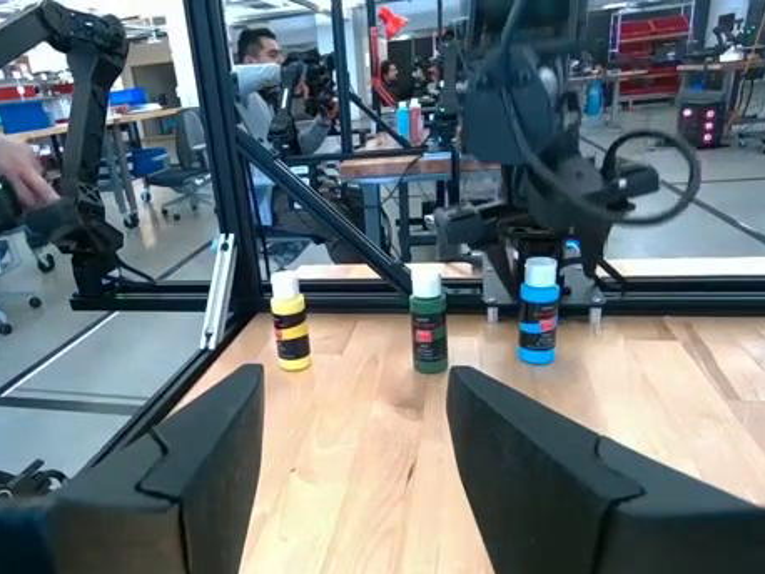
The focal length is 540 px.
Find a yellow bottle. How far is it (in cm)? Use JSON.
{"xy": [288, 327], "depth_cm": 54.2}
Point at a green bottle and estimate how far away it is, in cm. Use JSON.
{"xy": [428, 327], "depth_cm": 50.8}
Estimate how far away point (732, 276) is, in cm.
62.3
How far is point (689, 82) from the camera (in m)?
5.190
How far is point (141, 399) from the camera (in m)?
2.041
